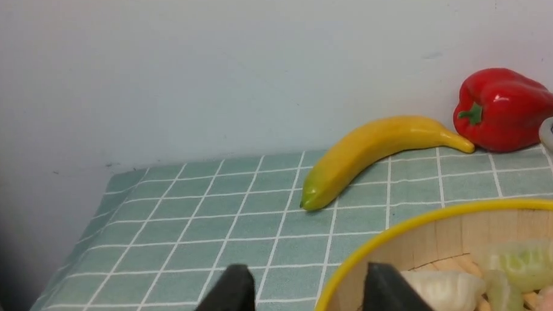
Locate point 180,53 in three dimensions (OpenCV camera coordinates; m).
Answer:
(-0.104, -0.111, 0.603)

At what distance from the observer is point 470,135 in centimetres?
54.0

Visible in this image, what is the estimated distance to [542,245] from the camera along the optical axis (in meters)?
0.346

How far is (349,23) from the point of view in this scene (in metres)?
0.552

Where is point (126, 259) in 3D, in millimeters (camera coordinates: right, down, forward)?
(-133, 92, 491)

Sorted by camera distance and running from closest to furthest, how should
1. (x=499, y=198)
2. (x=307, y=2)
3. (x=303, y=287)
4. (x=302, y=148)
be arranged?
(x=303, y=287), (x=499, y=198), (x=307, y=2), (x=302, y=148)

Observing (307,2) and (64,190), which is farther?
(64,190)

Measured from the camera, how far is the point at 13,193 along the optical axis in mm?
752

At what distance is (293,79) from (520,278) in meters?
0.334

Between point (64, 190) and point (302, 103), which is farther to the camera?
point (64, 190)

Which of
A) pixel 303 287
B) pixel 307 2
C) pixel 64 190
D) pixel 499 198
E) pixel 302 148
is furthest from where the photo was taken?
pixel 64 190

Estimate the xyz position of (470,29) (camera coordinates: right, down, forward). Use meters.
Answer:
(0.189, -0.123, 0.532)

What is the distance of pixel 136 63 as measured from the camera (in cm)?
61.9

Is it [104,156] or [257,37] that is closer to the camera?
[257,37]

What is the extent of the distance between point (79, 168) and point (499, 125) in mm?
504

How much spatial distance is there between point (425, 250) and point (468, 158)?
199mm

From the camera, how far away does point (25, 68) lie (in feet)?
2.131

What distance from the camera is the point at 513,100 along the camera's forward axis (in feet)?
1.639

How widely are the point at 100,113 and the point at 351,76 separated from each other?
0.985ft

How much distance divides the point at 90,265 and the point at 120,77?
23.2 cm

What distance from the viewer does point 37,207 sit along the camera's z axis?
759mm

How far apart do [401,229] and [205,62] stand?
0.328 m

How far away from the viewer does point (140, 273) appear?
467mm
